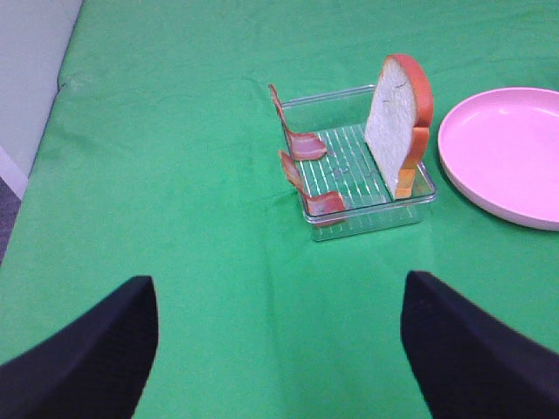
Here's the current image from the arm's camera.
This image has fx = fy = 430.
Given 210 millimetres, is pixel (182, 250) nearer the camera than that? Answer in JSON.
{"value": false}

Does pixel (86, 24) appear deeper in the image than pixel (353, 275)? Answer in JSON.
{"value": true}

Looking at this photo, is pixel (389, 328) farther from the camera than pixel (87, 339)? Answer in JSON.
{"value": true}

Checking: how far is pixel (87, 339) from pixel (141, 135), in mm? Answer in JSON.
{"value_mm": 549}

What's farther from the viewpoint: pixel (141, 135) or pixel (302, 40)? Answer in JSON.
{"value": "pixel (302, 40)"}

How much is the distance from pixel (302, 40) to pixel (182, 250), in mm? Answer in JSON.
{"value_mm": 433}

